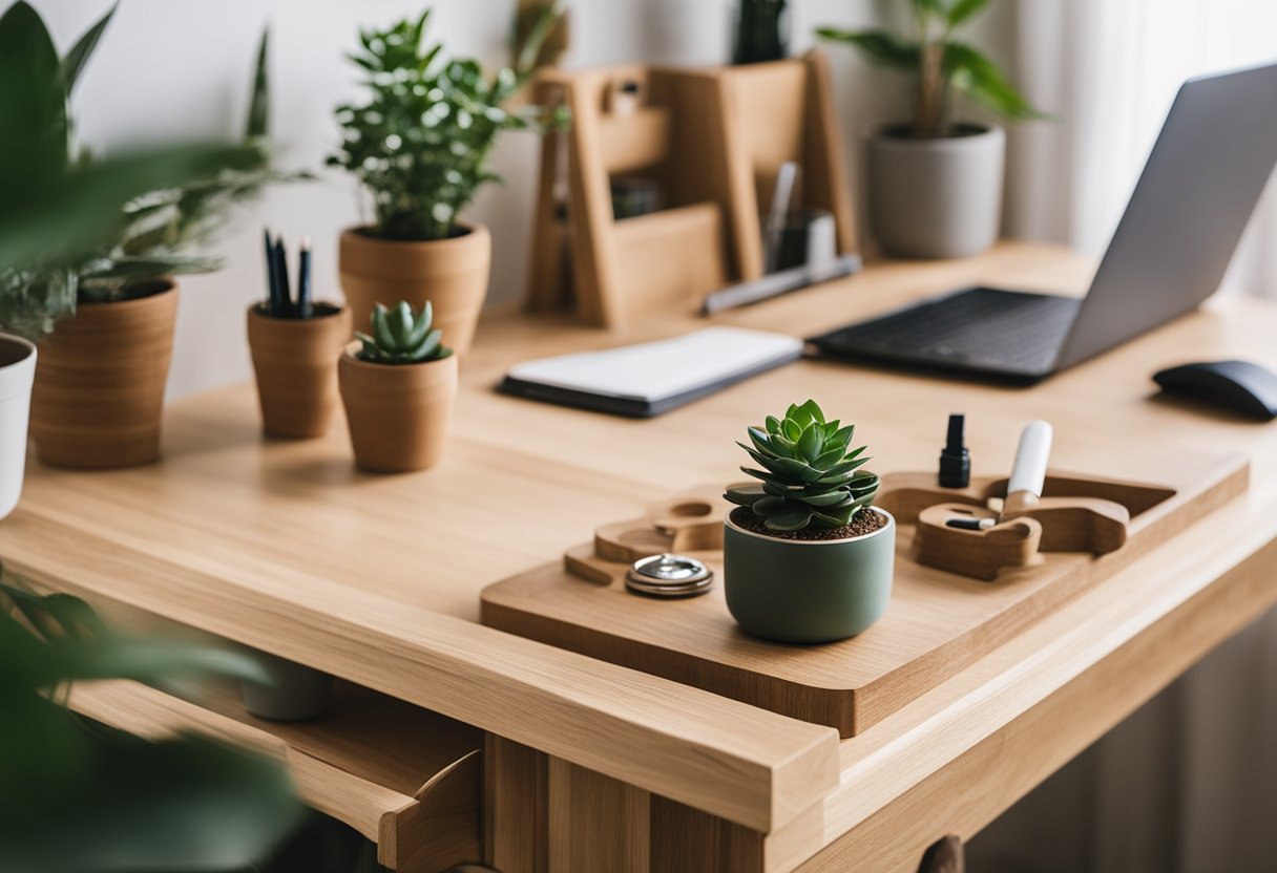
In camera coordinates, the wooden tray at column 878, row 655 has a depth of 1.18 m.
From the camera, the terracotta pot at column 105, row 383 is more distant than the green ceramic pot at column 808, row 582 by 0.28 m.
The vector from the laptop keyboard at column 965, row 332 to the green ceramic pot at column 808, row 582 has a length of 0.63 m.
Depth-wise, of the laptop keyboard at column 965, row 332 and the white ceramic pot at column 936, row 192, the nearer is the laptop keyboard.
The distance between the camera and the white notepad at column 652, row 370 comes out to 1.63 m.
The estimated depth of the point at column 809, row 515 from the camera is 1.17 m.
